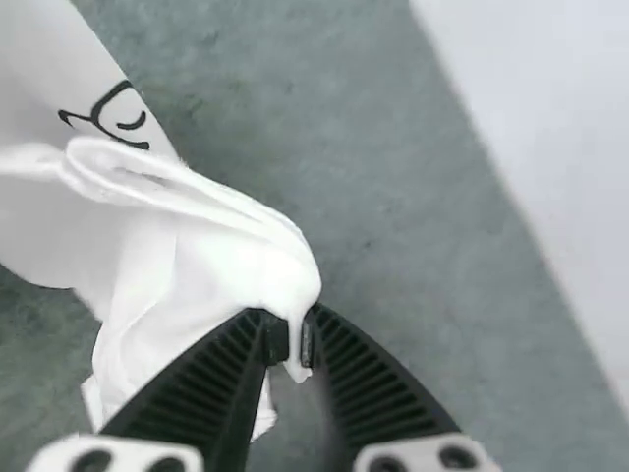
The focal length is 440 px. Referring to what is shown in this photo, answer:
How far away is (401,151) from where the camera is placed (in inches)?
16.59

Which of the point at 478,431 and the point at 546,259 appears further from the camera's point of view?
the point at 546,259

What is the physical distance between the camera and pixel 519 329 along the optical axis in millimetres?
466

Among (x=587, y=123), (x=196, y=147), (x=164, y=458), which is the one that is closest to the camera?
(x=164, y=458)

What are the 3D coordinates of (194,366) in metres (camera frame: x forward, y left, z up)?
(0.096, 0.028, -0.028)

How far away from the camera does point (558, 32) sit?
14.34 inches

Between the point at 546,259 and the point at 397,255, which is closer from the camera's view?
the point at 397,255

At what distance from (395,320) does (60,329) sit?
0.855 feet

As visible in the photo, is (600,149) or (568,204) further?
(568,204)

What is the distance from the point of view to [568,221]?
45.7 cm

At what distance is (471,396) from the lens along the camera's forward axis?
0.429 m

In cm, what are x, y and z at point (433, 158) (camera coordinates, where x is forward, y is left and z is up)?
(43.8, -10.8, 7.7)

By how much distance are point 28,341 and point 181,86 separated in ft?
0.669

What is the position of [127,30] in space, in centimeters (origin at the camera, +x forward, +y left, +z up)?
(32.3, 14.3, 14.9)

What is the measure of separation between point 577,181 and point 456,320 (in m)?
0.175

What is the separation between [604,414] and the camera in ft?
1.681

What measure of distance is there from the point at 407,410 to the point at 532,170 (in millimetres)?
429

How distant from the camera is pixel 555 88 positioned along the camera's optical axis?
39.3 cm

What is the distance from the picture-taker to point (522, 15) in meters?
0.378

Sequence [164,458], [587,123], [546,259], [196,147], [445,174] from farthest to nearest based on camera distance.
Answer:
[546,259] > [445,174] > [587,123] > [196,147] > [164,458]

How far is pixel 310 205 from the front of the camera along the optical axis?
0.374 metres

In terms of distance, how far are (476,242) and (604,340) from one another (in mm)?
203

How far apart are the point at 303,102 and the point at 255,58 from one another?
52 millimetres
